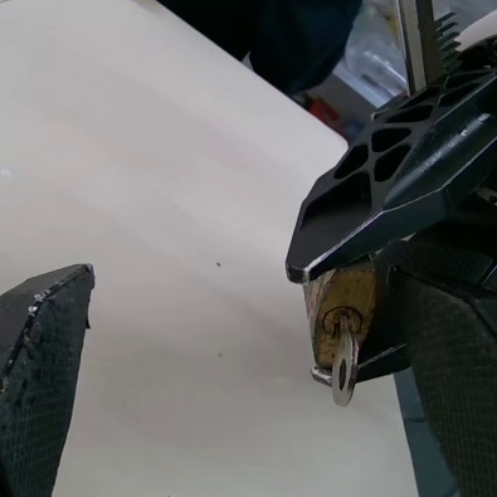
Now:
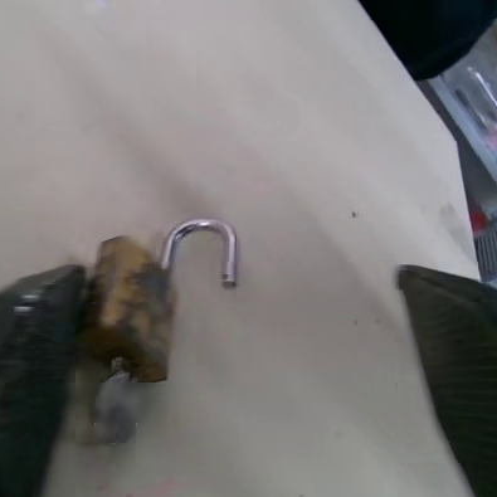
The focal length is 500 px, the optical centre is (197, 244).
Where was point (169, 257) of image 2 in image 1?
hidden
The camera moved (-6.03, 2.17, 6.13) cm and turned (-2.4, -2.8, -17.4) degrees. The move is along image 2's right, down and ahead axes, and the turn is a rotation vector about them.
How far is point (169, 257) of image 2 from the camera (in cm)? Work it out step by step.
In image 1: hidden, so can't triangulate
Estimated depth ≈ 12.0 cm
